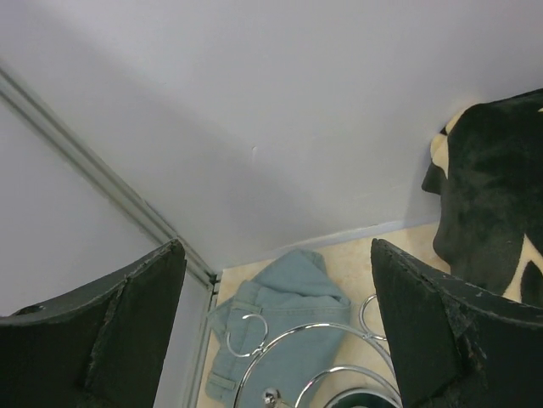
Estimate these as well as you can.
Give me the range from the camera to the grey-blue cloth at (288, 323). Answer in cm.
Around 54.3 cm
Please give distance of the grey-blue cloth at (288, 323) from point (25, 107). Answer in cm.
Around 51.2 cm
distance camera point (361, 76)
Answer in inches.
Around 17.5 in
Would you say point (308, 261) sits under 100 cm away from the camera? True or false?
True
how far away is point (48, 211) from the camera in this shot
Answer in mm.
Around 477 mm
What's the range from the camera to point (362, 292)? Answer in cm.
Around 56.6 cm
